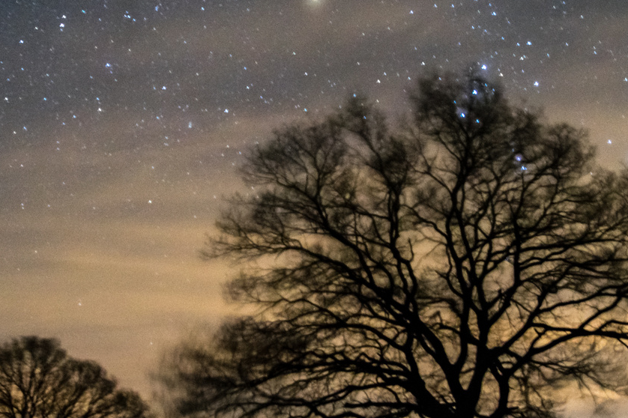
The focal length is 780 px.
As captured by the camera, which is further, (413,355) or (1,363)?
(1,363)

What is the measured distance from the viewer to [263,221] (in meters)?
16.9

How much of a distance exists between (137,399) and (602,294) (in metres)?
29.5

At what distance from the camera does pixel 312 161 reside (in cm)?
1721

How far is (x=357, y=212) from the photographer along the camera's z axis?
55.7 feet

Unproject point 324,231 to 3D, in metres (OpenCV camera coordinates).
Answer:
(0.21, 0.49, 16.90)

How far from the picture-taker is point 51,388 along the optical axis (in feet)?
126

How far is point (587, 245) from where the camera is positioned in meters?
16.0

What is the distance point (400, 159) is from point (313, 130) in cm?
198

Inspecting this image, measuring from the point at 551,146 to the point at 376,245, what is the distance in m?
4.06

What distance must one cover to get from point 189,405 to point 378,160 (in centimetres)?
654

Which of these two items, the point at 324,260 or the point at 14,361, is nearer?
the point at 324,260

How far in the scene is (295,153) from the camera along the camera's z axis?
1724cm

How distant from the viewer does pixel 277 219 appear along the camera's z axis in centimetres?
1688

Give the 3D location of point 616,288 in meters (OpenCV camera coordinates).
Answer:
(5.78, 1.54, 15.81)

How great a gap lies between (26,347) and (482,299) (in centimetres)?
2959

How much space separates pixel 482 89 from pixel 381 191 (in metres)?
2.99

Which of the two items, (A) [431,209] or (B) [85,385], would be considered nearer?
(A) [431,209]

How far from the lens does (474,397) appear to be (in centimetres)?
1596

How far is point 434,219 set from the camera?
17.0 meters

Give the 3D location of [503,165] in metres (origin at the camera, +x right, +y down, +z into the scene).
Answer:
(3.88, -0.89, 16.67)
